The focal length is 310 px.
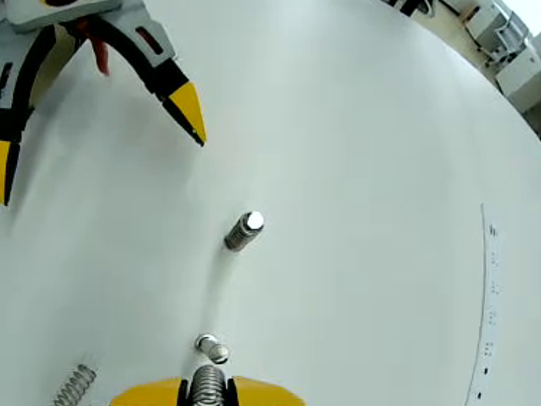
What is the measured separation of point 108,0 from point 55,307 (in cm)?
21.9

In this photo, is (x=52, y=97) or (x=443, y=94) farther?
(x=443, y=94)

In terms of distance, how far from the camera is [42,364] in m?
0.15

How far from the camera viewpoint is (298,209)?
0.27m

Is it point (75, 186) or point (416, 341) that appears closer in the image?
point (75, 186)

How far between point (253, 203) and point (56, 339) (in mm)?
193

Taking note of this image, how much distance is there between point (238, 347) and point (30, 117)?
28.3 cm

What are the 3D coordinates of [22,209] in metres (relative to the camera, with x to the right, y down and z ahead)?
(-0.200, 0.000, 0.187)

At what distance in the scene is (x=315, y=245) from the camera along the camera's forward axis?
0.857ft

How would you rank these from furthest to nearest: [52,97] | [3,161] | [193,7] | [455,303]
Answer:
[193,7]
[455,303]
[52,97]
[3,161]

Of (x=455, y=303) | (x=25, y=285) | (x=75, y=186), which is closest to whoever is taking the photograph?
(x=25, y=285)

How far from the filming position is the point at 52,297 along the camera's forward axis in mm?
174

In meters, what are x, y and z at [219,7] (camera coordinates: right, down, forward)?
(-0.055, -0.270, 0.351)

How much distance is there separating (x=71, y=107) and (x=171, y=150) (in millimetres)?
113

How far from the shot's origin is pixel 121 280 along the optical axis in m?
0.20

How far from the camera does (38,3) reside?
0.345 ft

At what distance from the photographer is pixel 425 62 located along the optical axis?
0.48 m

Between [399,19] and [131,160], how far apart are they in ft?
2.06

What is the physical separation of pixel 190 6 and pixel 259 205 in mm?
293

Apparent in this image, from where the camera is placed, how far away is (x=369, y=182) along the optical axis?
0.31 metres

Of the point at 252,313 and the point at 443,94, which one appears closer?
the point at 252,313

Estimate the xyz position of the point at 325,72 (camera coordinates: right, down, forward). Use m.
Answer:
(0.075, -0.164, 0.356)

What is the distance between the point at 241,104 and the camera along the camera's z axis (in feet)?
0.96
